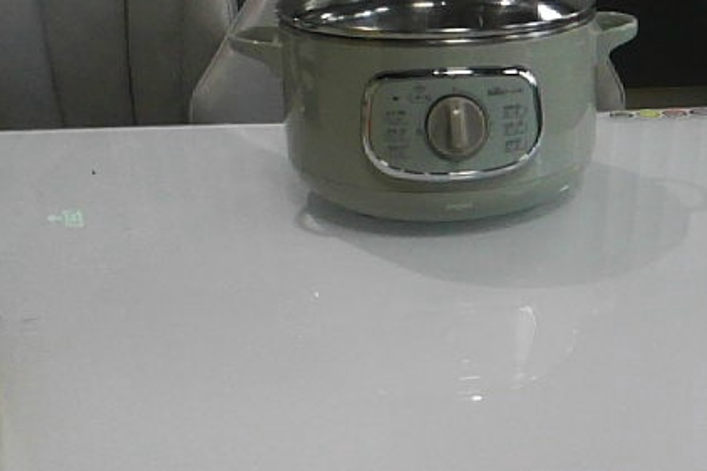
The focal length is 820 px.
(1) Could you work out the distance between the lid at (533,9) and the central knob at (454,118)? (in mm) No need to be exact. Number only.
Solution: 113
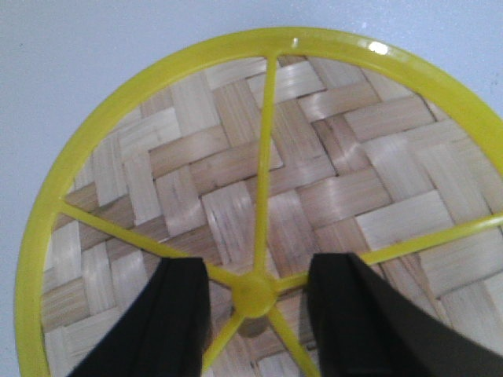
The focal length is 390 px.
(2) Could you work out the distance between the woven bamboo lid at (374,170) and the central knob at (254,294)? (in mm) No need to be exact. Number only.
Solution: 65
